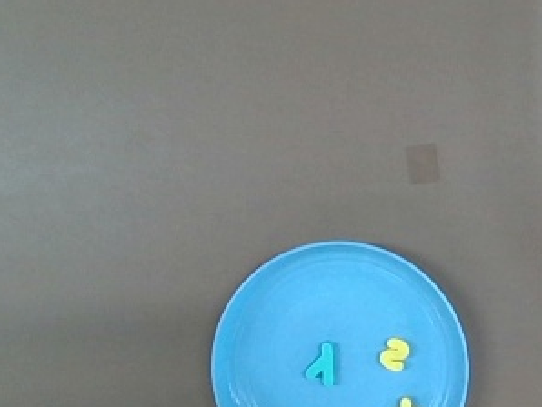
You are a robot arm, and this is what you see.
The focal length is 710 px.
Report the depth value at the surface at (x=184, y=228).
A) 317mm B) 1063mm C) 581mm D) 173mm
C
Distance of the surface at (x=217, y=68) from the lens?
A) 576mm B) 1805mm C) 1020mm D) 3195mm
A
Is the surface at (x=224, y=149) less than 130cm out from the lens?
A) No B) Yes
B
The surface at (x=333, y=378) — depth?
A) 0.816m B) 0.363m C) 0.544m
C
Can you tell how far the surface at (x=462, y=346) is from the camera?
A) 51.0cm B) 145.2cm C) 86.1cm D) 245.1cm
A
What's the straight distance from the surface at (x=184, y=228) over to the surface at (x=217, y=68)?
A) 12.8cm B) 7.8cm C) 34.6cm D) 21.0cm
A
